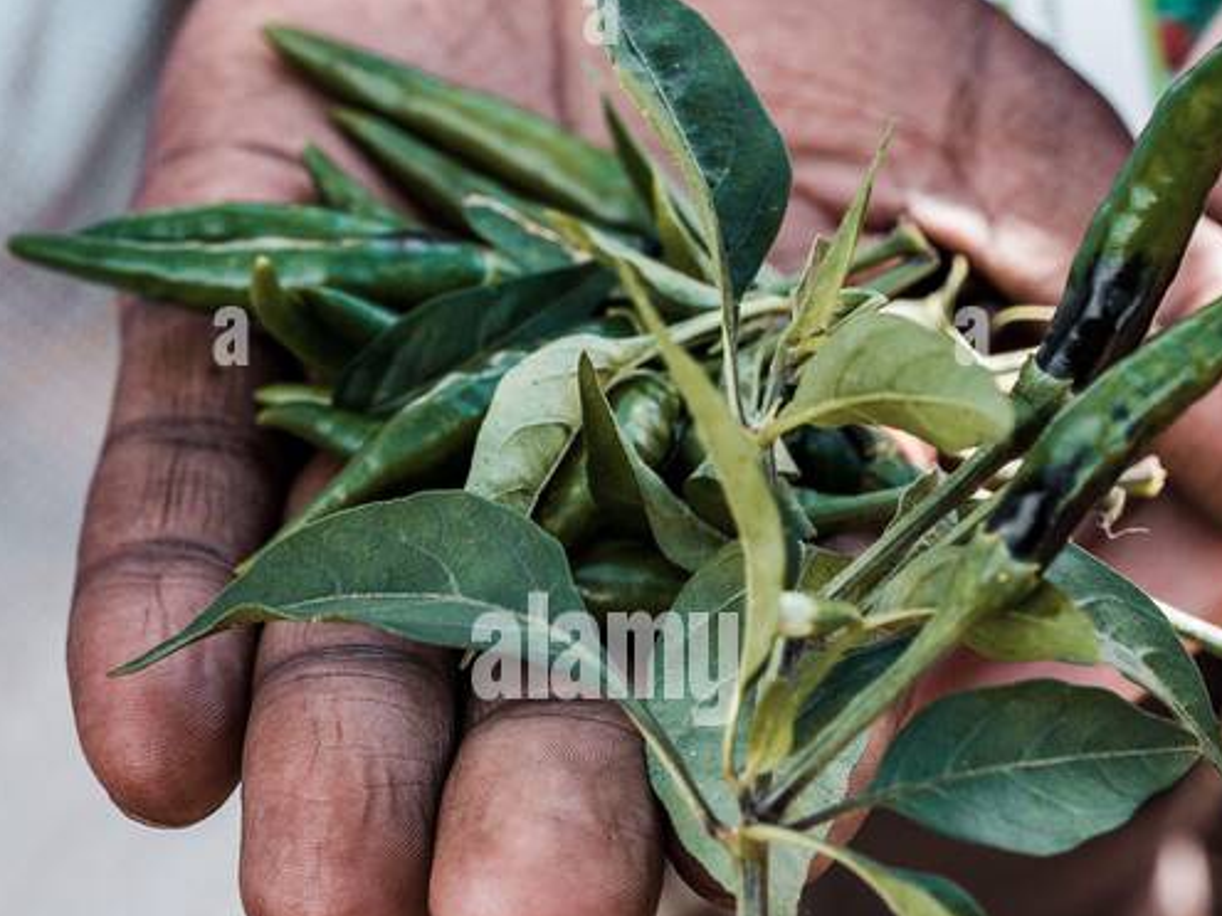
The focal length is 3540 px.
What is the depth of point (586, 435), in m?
0.397
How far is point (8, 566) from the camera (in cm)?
53.4
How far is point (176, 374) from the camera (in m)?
0.467
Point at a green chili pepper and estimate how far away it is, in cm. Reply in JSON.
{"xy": [287, 260], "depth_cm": 45.1}
